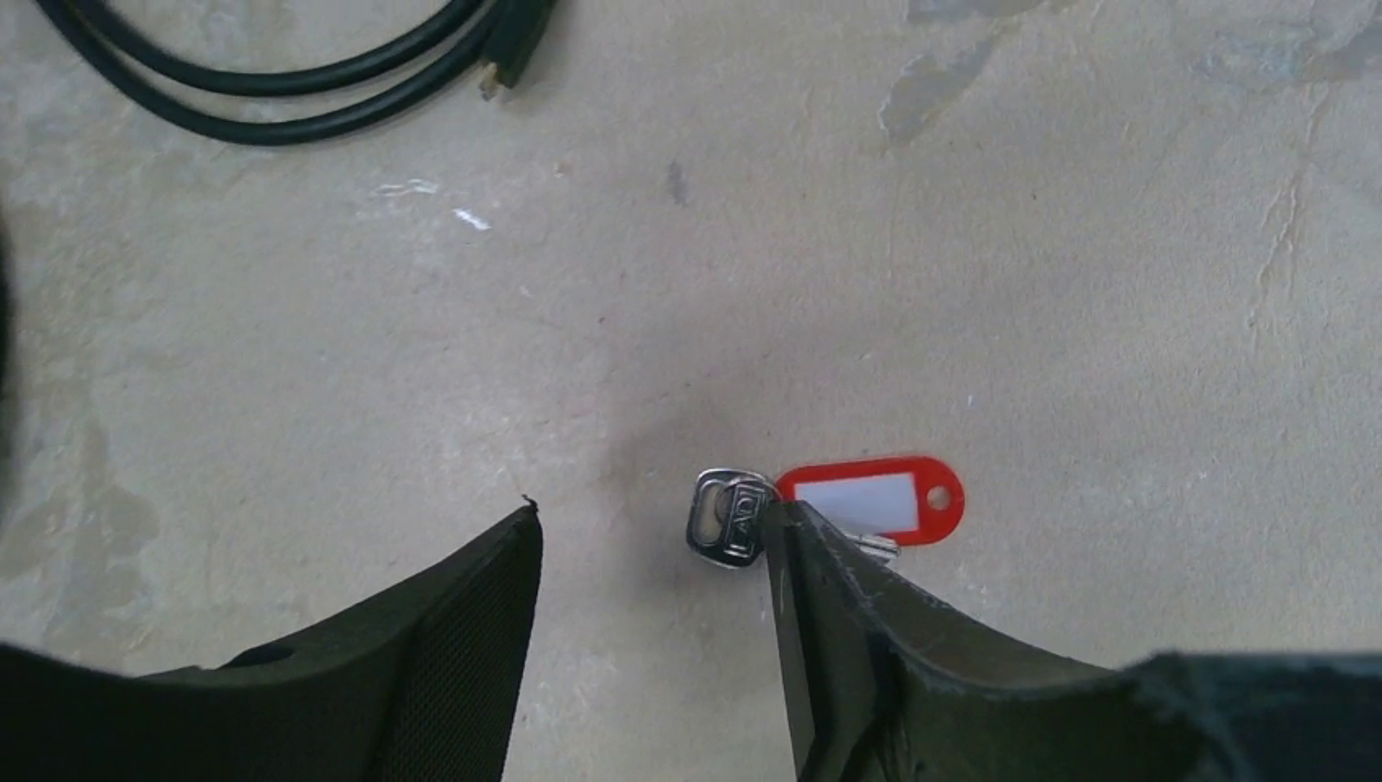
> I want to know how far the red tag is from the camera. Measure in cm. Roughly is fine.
18 centimeters
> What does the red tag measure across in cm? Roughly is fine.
2 centimeters
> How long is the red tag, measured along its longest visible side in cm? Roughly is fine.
4 centimeters
